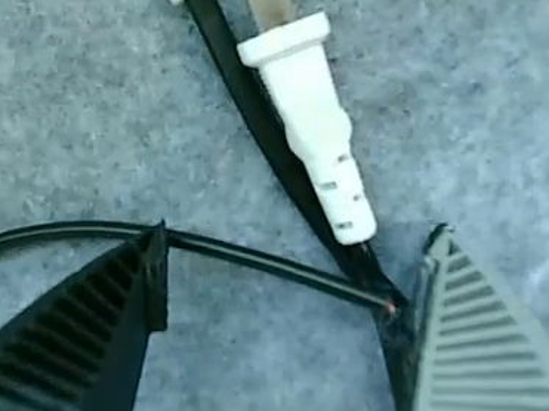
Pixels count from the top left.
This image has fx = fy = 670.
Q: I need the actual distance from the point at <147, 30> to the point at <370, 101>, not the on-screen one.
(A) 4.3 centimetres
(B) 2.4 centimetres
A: A
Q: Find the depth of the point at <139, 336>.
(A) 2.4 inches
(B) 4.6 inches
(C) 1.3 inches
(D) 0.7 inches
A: B
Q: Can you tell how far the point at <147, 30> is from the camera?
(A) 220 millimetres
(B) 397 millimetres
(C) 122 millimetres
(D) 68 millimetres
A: C
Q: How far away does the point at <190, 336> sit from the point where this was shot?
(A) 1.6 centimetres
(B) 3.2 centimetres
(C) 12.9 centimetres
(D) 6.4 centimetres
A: C
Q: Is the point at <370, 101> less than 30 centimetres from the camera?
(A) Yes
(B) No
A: A
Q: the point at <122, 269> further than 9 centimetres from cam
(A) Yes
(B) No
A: A
